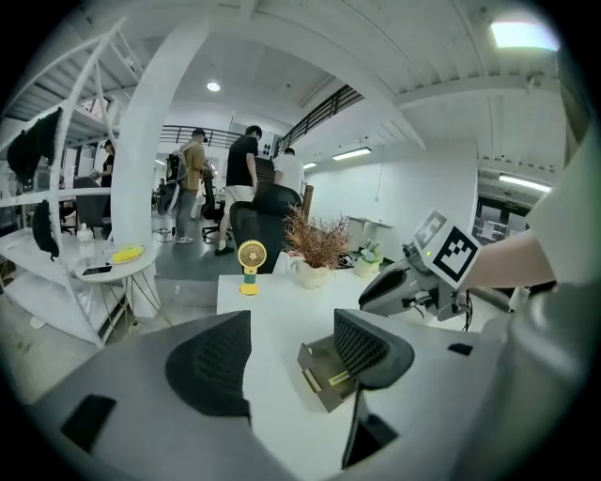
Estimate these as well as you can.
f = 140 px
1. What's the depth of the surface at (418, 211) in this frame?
2134 millimetres
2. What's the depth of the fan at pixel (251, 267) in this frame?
383 millimetres
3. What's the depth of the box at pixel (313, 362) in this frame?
175 millimetres
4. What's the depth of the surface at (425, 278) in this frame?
149 millimetres
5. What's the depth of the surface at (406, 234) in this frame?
2353 millimetres
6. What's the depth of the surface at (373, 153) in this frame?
2891 millimetres
